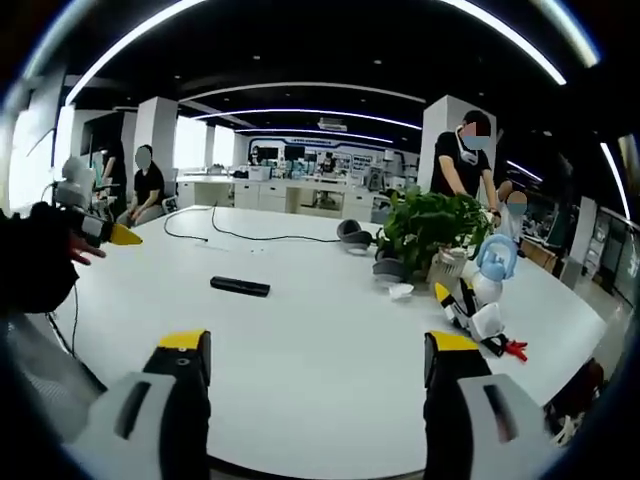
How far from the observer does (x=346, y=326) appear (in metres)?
0.388

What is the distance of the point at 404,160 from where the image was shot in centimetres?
451.6

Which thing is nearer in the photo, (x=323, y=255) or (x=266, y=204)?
(x=323, y=255)

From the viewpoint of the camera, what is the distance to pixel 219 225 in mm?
888

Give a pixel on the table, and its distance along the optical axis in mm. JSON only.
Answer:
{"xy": [320, 350], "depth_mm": 324}

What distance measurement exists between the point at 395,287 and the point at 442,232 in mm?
202

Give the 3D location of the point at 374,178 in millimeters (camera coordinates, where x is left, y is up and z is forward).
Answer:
(-803, 916, 2890)

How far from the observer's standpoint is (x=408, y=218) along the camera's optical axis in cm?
54.6

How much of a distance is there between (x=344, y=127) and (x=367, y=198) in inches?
111.73

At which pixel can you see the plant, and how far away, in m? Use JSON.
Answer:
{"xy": [422, 222], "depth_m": 0.508}

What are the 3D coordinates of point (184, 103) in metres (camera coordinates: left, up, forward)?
(2.740, 2.822, 2.957)

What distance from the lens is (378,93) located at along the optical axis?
262.6 centimetres

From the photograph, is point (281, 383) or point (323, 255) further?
point (323, 255)

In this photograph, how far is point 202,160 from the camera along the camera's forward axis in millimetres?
4209

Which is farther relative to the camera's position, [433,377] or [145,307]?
[145,307]

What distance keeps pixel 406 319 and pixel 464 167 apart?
1195 millimetres

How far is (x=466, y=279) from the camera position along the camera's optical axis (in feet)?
1.529

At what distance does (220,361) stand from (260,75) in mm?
3414

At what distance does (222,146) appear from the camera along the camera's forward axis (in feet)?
14.730
